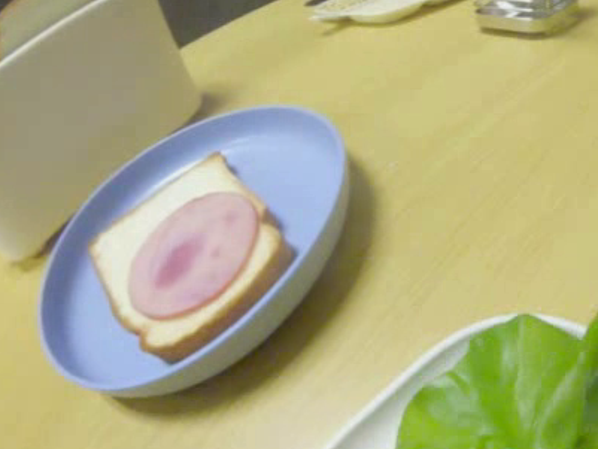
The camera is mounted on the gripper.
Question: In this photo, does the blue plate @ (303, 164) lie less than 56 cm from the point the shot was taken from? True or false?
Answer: true

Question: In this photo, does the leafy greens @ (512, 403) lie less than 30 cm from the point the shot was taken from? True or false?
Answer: true

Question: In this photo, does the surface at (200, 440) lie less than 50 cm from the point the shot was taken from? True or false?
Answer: true

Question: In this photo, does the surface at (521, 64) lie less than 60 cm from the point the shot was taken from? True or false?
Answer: true

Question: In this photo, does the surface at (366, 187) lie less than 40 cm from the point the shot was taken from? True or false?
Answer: true

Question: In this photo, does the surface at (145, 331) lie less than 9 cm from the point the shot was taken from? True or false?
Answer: false

